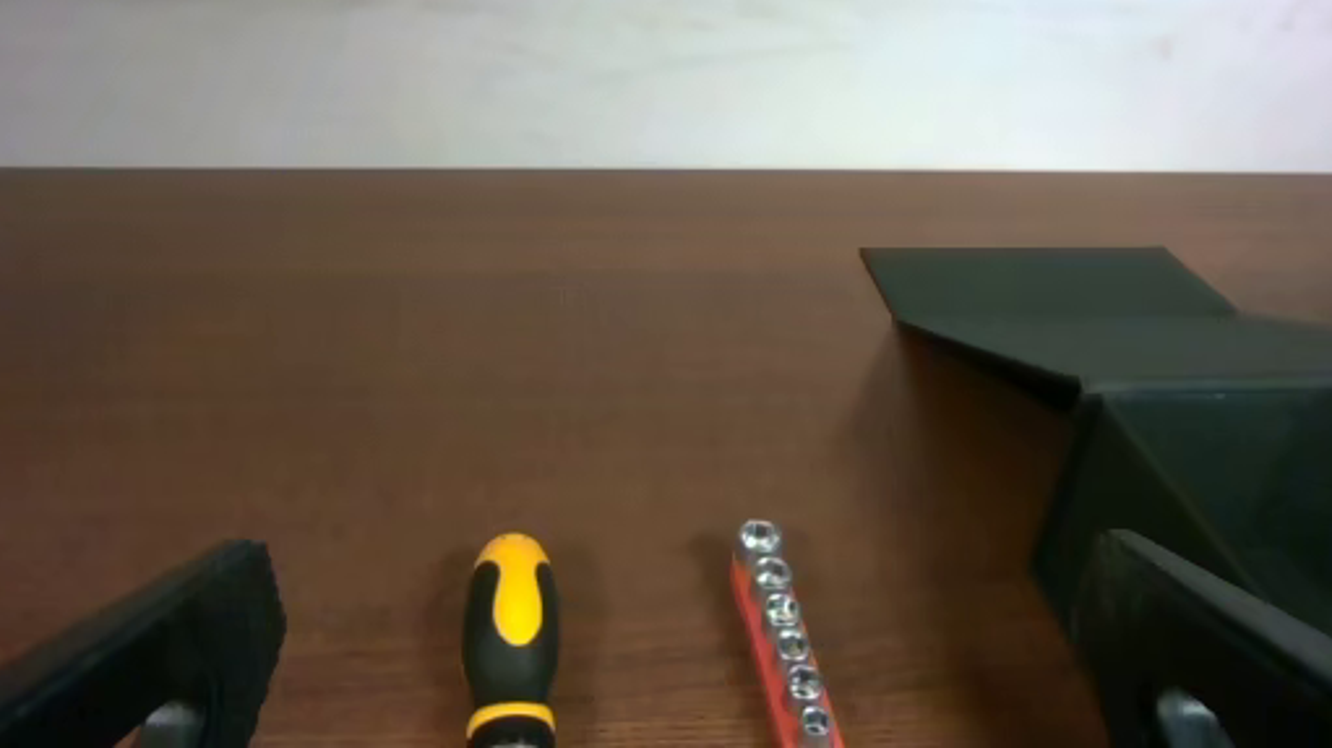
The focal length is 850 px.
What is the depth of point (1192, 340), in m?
0.38
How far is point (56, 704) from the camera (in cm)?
6.3
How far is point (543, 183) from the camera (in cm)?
59.4
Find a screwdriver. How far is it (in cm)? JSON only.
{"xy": [512, 621], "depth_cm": 25.1}
